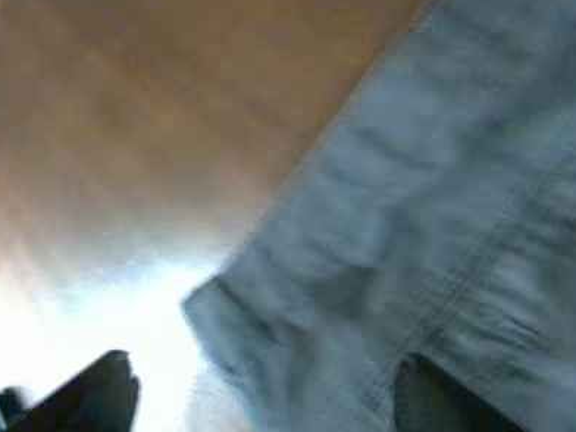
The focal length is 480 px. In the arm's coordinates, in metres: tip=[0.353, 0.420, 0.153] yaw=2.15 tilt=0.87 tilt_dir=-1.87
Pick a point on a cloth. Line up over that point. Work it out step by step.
Cloth: pixel (497, 232)
Where the gripper would land: (472, 333)
Offset right in the picture ≈ 0.014 m
Offset up in the picture ≈ 0.046 m
Picture right, in the arm's axes = (cos(yaw), sin(yaw)) = (cos(2.15), sin(2.15)) = (-0.547, 0.837)
Picture up, in the arm's axes = (-sin(yaw), cos(yaw)) = (-0.837, -0.547)
Move = offset right × picture right + offset up × picture up = 0.014 × (-0.547, 0.837) + 0.046 × (-0.837, -0.547) = (-0.046, -0.013) m
Target = tip + move = (0.353, 0.420) + (-0.046, -0.013) = (0.307, 0.407) m
Distance to move = √((-0.046)² + (-0.013)²) = 0.048 m
Lined up before moving (within 0.02 m)? 0.048 ≥ 0.02, so no
